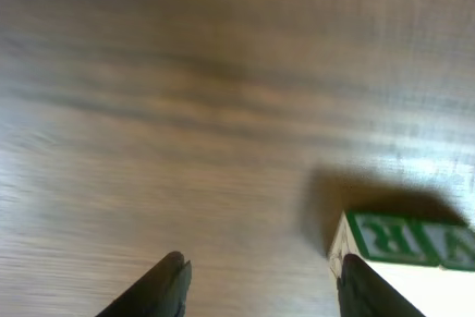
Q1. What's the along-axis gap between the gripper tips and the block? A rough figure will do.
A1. 3 cm

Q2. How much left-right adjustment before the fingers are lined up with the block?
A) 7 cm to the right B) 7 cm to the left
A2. A) 7 cm to the right

